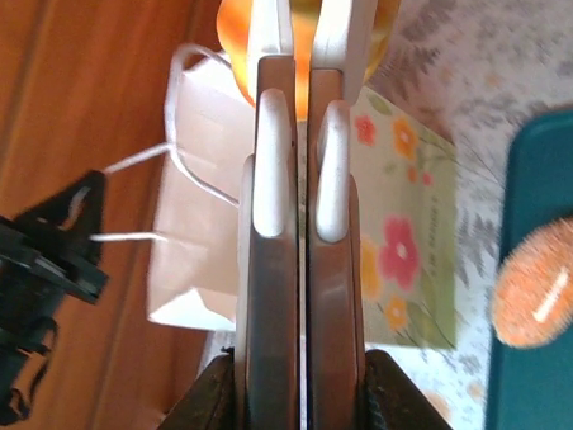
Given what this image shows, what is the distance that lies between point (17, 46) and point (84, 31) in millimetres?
92

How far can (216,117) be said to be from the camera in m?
0.43

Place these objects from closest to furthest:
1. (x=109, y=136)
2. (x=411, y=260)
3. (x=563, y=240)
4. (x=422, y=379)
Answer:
(x=563, y=240) < (x=411, y=260) < (x=422, y=379) < (x=109, y=136)

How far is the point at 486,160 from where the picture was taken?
1.591 feet

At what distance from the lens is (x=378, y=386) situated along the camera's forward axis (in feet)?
0.25

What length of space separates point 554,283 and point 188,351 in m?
0.60

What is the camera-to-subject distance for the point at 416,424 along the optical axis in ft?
0.21

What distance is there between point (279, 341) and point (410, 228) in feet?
1.19

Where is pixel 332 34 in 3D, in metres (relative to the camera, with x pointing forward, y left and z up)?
(0.098, -0.009, 0.036)

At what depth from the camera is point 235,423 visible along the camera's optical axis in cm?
8.1

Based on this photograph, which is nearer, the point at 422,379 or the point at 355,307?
the point at 355,307

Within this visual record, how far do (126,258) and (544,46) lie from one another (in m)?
0.59

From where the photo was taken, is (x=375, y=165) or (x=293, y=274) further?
(x=375, y=165)

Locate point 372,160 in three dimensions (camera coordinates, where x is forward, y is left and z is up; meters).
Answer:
(0.402, -0.070, 0.044)

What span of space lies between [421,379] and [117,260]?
0.46 meters

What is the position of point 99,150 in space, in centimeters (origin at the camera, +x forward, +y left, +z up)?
(69.2, 26.3, 9.1)

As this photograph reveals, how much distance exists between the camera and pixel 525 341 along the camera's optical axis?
15.24 inches

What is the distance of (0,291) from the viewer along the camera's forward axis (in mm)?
366

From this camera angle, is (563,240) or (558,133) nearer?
(563,240)

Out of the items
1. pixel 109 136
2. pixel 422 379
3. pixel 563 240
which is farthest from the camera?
pixel 109 136

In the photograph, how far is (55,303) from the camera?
38.8 cm

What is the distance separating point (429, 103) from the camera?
55.3 cm

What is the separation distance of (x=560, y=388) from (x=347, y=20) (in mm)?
394
